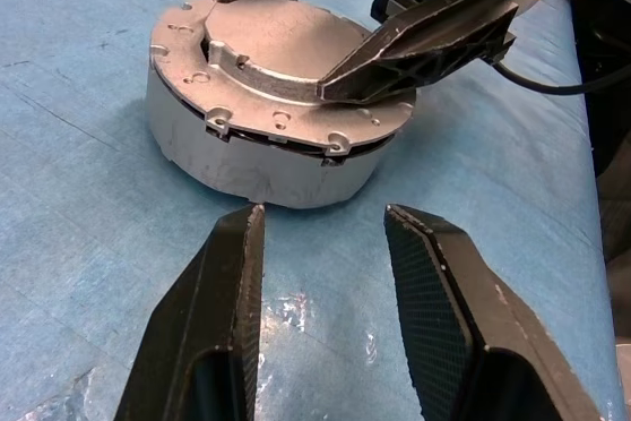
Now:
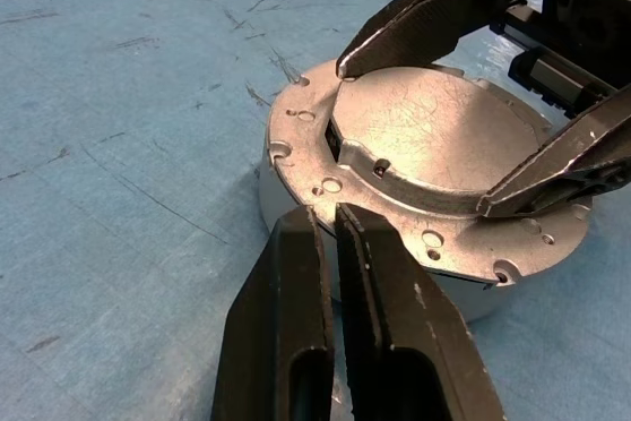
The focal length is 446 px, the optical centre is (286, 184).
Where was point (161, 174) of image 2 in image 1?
[61, 95]
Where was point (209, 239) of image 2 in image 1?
[102, 146]
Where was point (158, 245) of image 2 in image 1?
[54, 147]
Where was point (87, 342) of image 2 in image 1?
out of view
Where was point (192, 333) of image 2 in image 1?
[79, 213]
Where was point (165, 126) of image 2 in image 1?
[69, 58]
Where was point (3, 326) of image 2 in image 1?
out of view
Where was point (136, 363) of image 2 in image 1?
[25, 232]
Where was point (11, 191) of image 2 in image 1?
out of view
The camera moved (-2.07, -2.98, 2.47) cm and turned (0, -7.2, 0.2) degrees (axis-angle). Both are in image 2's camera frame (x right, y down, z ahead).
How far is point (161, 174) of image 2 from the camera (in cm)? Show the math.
Same point in image 1: (61, 95)
Lens distortion: small
Corrected for the turn = (61, 95) rotated by (0, 7.2, -0.2) degrees = (127, 100)
Parallax in y = 100 - 174 = -74 px
Pixels from centre = 100 - 184 = -84 px
Depth = (focal length · move down - pixels from centre · move ahead) / parallax = (446 · (-2.98) - (-84) · 2.47) / (-74) = (-1329.08 - (-207.48)) / (-74) = -1121.6 / (-74) = 15.2 cm
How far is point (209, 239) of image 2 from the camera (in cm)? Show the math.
Same point in image 1: (102, 146)
Lens distortion: small
Corrected for the turn = (102, 146) rotated by (0, 7.2, -0.2) degrees = (165, 148)
Parallax in y = 148 - 239 = -91 px
Pixels from centre = 148 - 184 = -36 px
Depth = (focal length · move down - pixels from centre · move ahead) / parallax = (446 · (-2.98) - (-36) · 2.47) / (-91) = (-1329.08 - (-88.92)) / (-91) = -1240.16 / (-91) = 13.6 cm
